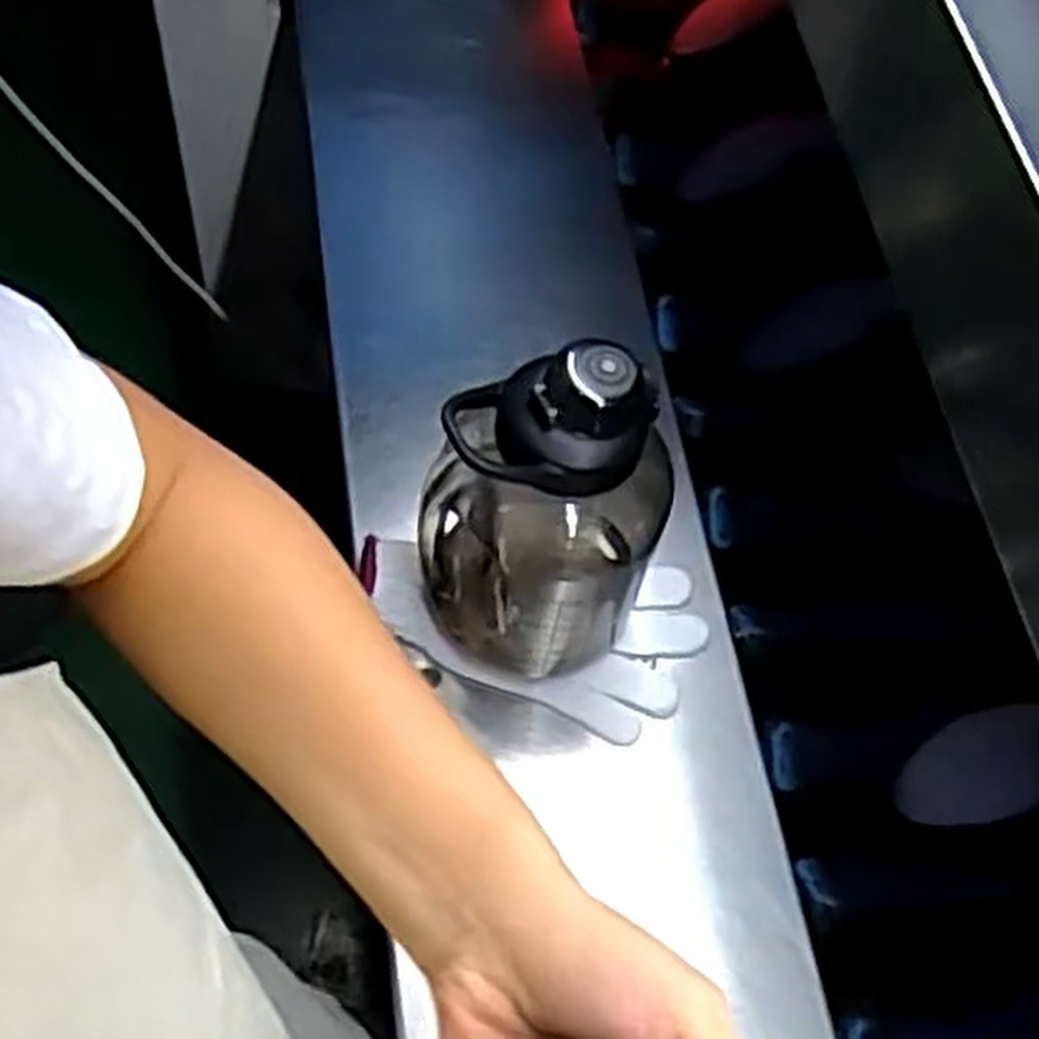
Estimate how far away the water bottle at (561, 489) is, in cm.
69.3
